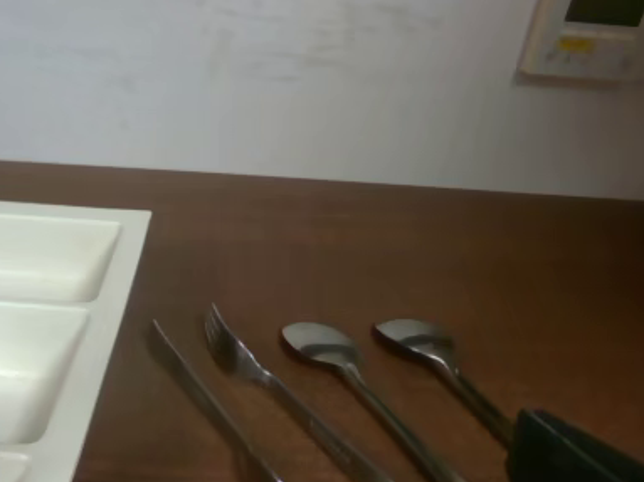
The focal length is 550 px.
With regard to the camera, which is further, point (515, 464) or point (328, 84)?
point (328, 84)

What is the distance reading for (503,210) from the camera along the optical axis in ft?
2.116

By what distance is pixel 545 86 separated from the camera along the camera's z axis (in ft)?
2.066

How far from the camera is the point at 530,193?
27.45 inches

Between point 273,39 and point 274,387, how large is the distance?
0.364m

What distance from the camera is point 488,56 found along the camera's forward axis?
600 millimetres

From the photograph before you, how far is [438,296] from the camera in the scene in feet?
1.530

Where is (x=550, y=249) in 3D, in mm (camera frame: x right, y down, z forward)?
(223, 8, 577)

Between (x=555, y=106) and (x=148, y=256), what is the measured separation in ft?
1.564

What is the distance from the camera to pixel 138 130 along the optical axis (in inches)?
22.42

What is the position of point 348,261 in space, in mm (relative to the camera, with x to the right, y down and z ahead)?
(22, 18, 491)

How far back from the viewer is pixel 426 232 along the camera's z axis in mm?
567

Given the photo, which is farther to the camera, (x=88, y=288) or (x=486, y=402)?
(x=88, y=288)

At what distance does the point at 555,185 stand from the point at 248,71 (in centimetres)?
39.5

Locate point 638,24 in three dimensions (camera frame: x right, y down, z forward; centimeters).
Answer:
(32.0, -22.3, 60.4)

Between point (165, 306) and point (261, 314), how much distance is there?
71 mm

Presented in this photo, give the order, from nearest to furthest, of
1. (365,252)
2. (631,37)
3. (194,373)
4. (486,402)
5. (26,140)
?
(194,373) → (486,402) → (365,252) → (26,140) → (631,37)

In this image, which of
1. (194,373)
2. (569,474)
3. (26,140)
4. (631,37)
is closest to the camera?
(569,474)

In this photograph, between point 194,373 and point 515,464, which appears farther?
point 194,373

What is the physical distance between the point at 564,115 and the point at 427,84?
16.6cm

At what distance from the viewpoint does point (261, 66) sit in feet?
1.841

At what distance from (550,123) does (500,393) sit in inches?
15.28

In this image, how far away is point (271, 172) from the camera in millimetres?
623
